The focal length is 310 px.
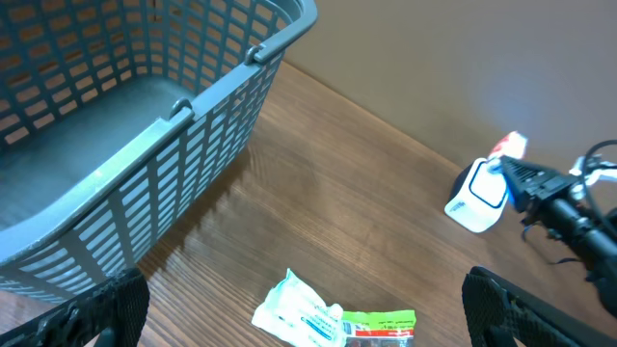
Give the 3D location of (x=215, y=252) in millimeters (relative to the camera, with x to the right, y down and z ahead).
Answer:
(-134, 112, 449)

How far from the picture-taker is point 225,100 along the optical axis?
25.4 cm

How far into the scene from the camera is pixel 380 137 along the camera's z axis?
71.0 cm

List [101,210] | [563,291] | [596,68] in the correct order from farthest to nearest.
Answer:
[563,291] > [596,68] > [101,210]

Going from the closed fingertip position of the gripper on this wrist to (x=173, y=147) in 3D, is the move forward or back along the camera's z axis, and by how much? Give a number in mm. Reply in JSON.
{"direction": "forward", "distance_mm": 158}

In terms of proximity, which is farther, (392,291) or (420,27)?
(420,27)

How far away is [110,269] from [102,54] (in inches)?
12.93

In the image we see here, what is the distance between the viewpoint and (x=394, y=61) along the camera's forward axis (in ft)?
2.128

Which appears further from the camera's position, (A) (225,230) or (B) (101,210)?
(A) (225,230)

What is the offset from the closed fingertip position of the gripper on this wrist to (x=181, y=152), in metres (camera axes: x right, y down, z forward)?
(-0.110, -0.052, 0.178)

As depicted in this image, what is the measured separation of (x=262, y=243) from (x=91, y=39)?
1.229ft

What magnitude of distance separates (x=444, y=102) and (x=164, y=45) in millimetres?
549

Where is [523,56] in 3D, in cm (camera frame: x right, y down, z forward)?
(37.7, -20.6, 54.2)

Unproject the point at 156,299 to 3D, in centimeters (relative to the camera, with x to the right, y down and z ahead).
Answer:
(-19.2, 15.8, 39.1)

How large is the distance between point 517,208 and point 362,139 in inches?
12.58

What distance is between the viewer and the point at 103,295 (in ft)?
0.248

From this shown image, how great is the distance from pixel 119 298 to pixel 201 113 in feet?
0.561

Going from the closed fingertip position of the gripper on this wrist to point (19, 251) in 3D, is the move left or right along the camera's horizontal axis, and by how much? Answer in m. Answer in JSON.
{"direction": "left", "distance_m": 0.134}

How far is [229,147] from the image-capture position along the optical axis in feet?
1.398

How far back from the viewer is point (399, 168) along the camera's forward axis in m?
0.673

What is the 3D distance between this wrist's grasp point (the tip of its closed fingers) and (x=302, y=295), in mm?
338

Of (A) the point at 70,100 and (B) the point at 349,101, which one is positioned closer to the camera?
(A) the point at 70,100

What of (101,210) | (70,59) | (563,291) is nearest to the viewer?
(101,210)

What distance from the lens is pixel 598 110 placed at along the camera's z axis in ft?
1.789

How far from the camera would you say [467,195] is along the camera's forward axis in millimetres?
597

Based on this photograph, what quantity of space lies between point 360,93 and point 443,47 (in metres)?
0.205

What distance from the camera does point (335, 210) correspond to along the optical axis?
556mm
